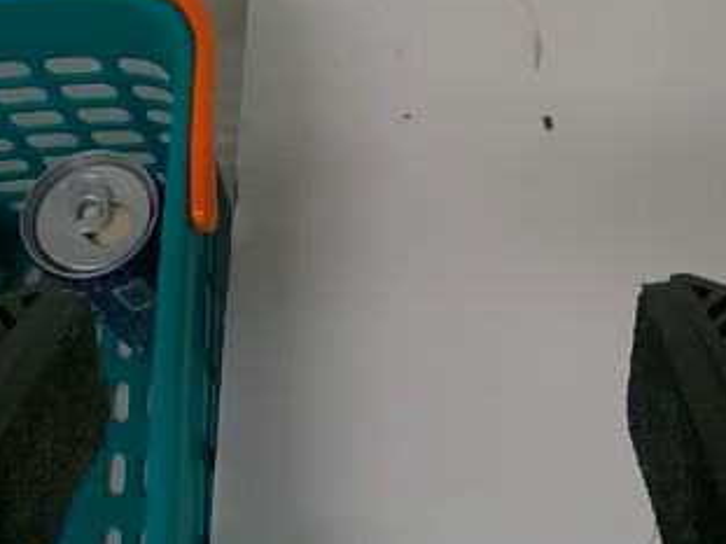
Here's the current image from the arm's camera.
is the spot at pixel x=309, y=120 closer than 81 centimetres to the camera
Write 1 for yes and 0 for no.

1

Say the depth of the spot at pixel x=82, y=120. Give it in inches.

17.4

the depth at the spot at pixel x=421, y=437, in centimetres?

33.0

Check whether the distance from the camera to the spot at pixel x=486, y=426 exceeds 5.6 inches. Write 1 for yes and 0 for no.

1

